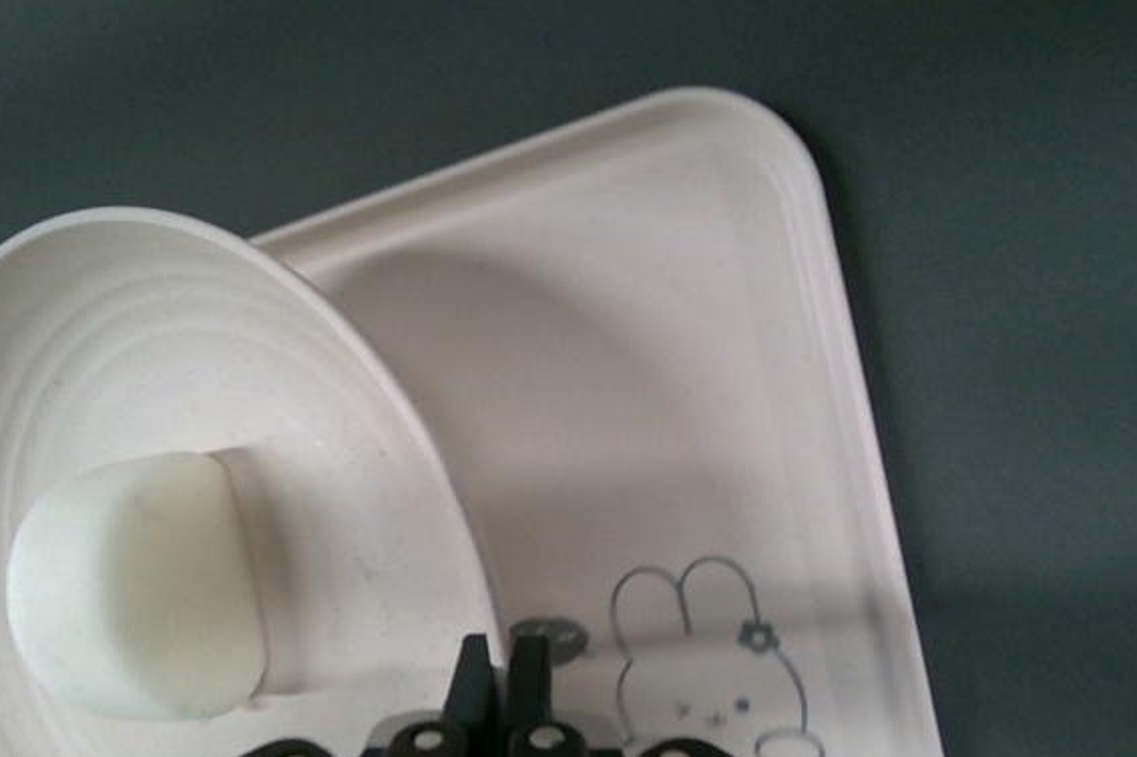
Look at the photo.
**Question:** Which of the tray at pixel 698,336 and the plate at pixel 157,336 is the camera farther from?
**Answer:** The tray is deeper.

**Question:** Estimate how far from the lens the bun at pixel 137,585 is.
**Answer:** About 18.3 cm from the camera.

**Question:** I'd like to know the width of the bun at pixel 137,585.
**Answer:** Somewhere near 5.6 cm.

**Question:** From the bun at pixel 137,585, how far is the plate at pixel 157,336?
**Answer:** Roughly 5.9 cm.

